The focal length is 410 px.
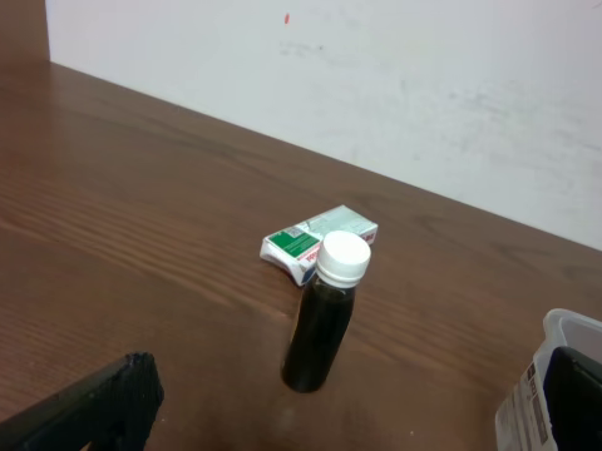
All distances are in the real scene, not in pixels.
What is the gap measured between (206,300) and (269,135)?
363mm

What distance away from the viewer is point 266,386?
0.908ft

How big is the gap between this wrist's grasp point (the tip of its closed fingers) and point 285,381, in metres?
0.201

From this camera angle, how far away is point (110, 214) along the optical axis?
1.299 ft

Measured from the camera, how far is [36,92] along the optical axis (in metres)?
0.577

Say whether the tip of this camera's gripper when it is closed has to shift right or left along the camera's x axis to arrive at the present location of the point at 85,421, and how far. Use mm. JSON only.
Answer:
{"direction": "left", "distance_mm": 46}

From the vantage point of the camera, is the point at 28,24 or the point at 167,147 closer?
the point at 167,147

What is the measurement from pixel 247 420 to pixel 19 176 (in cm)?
33.0

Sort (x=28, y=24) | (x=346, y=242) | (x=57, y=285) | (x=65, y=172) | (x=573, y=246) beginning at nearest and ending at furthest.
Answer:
(x=346, y=242) → (x=57, y=285) → (x=65, y=172) → (x=573, y=246) → (x=28, y=24)

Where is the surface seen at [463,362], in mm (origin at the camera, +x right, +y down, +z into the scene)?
(137, 116, 331)

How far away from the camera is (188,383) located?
10.55 inches

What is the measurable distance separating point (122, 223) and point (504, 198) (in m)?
0.500

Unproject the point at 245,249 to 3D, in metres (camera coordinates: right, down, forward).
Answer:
(-0.052, 0.023, 0.395)

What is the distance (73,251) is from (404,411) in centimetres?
28.5

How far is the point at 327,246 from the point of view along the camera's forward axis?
0.230 m

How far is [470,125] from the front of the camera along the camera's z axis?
1.771ft

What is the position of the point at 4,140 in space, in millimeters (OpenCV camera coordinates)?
(-311, -89, 460)

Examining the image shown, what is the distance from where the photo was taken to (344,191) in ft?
1.774

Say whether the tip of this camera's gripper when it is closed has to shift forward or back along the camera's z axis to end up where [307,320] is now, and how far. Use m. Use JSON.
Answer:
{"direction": "forward", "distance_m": 0.154}

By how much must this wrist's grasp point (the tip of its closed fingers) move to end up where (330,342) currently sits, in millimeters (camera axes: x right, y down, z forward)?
(10, 39, 157)

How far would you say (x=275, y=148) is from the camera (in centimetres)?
60.2

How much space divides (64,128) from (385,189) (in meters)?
0.411

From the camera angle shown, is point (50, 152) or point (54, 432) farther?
point (50, 152)

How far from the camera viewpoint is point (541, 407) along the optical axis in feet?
0.263

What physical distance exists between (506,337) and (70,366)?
352 millimetres

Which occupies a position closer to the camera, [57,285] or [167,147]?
[57,285]

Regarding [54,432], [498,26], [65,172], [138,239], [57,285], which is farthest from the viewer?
[498,26]
